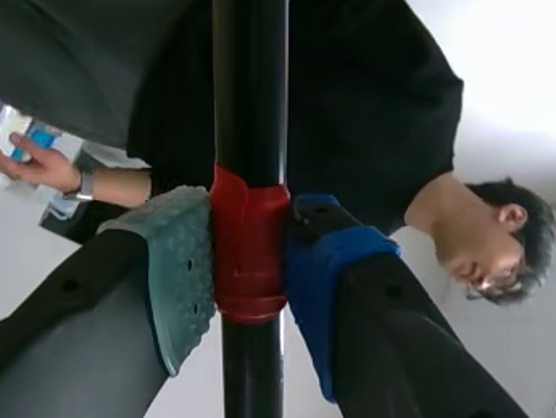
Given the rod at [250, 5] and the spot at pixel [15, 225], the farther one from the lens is the spot at pixel [15, 225].
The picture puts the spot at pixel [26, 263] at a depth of 95.5 in.
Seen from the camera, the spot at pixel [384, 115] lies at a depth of 32.1 in.
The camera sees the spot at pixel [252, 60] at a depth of 4.3 in.
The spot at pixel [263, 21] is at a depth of 4.2 in.
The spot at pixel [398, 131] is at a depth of 32.3 in.
